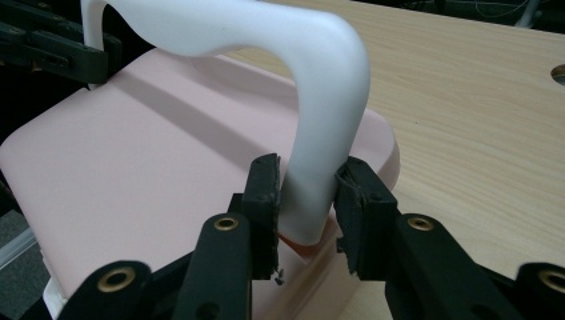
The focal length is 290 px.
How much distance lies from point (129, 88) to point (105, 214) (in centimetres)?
10.7

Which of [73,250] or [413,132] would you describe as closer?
[73,250]

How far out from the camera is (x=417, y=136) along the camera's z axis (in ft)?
1.03

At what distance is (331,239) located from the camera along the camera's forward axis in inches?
4.85

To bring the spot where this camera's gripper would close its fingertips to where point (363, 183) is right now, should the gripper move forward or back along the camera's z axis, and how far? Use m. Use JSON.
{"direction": "back", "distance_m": 0.030}

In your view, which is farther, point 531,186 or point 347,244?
point 531,186

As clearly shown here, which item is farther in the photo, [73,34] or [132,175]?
[73,34]

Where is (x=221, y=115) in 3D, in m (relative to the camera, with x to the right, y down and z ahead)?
(-0.040, -0.029, 0.191)

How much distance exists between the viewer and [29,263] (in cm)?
106.9

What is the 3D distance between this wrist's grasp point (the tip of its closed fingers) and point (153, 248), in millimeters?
75

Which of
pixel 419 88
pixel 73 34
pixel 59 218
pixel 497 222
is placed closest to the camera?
pixel 59 218

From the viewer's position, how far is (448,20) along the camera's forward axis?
1.462 ft

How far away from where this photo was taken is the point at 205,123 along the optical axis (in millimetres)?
189

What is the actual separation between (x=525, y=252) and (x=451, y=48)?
11.48 inches

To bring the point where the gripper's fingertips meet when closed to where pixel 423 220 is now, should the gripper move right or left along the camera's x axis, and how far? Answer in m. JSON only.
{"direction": "right", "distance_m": 0.026}

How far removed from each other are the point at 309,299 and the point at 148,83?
189 mm

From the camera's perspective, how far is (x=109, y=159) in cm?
17.9

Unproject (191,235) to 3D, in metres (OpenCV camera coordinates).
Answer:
(-0.041, 0.035, 0.132)

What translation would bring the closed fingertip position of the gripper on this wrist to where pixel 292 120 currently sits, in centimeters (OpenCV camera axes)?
(-0.2, -3.1, 6.9)

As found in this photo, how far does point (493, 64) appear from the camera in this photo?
0.37 meters

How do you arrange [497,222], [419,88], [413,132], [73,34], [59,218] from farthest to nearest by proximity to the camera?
[419,88] → [413,132] → [497,222] → [73,34] → [59,218]

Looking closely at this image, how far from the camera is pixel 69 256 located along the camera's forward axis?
0.13 meters

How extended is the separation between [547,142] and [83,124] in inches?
16.04

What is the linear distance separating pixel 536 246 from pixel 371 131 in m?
0.18

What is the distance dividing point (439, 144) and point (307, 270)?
0.26m

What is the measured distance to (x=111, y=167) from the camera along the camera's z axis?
0.575ft

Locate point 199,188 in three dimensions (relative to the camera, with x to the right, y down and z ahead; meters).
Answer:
(-0.046, 0.016, 0.160)
